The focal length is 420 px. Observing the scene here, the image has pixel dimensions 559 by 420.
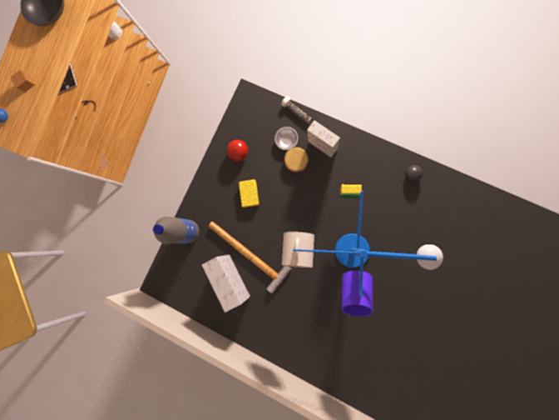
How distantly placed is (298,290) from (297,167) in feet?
1.44

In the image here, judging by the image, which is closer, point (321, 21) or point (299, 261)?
point (299, 261)

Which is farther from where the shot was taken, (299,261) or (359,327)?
(359,327)

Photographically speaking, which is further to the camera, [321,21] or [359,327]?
[321,21]

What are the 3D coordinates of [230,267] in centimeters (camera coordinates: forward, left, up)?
(145.6, 17.4, -20.2)

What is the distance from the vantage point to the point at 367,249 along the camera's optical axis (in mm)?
1498

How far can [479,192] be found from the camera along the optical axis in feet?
4.90

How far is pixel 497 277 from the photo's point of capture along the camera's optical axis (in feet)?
4.82

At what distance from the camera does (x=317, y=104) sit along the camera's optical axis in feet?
7.65

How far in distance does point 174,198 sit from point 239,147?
3.233 feet

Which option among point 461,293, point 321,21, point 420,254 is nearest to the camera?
point 420,254

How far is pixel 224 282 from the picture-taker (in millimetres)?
1349

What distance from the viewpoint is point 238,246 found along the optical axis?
1527 mm

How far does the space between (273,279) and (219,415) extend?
116.3cm

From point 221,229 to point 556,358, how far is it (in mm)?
1189

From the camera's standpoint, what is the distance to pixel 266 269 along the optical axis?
4.960 feet

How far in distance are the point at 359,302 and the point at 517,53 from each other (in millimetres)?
1797

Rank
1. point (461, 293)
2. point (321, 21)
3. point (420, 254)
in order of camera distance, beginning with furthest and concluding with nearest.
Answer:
point (321, 21), point (461, 293), point (420, 254)

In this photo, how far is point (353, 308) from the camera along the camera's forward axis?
128.4 centimetres

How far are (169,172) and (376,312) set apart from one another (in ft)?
4.70

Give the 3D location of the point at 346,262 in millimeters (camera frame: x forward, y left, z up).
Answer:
(1501, -233, -183)

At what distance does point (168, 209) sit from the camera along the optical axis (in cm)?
236.4

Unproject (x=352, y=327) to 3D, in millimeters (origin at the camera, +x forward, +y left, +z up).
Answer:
(1497, -253, -413)
